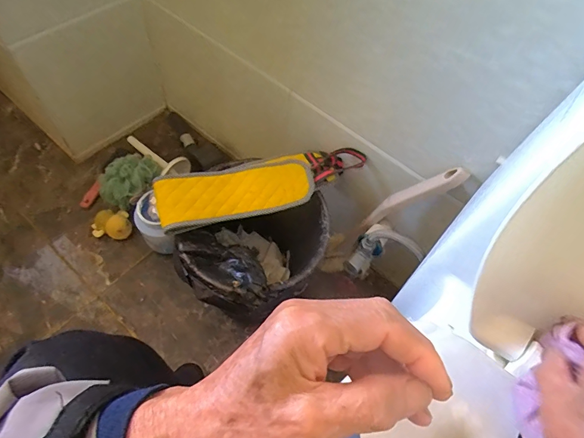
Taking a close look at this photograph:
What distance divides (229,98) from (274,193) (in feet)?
1.21

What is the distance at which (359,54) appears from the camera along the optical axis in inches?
21.11

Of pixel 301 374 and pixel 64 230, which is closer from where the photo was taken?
pixel 301 374

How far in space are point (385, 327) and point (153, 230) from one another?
0.64 metres

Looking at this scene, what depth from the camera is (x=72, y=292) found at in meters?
0.76

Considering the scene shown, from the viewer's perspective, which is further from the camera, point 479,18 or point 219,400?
point 479,18

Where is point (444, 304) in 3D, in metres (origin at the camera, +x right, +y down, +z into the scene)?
(0.159, 0.090, 0.398)

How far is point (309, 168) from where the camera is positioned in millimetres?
621

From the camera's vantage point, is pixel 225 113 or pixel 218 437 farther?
pixel 225 113

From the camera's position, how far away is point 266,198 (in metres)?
0.60

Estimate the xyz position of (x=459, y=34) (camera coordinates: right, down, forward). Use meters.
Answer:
(0.184, -0.203, 0.420)

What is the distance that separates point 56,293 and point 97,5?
23.19 inches

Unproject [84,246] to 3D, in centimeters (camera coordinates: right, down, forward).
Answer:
(-45.4, 5.9, 79.8)

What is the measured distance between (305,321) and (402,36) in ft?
1.39

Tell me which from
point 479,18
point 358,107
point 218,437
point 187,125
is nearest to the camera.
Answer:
point 218,437

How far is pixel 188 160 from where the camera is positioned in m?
0.87

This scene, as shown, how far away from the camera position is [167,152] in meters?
1.01

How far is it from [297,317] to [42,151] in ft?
3.32

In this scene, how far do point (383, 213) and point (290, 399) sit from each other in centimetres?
48.7

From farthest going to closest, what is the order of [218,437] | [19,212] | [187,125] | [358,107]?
[187,125] → [19,212] → [358,107] → [218,437]

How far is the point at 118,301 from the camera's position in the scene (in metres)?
0.75

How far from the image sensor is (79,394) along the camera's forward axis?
8.19 inches

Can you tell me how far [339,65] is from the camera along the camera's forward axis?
1.859ft
